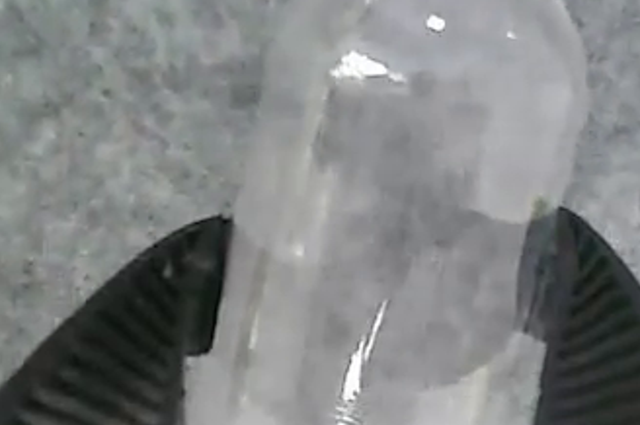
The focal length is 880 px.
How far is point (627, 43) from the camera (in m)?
0.147
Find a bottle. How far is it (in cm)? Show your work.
Position in the image: (426, 104)
Opposite edges: (247, 172), (522, 237)
Size in the image = √((522 − 247)² + (237 − 172)²) = 283 px
True size ≈ 4.3 cm
Depth = focal length × true size ÷ size in the image = 880 × 4.3 ÷ 283 = 13.4 cm
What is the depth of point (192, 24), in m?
0.130
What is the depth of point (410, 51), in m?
0.127
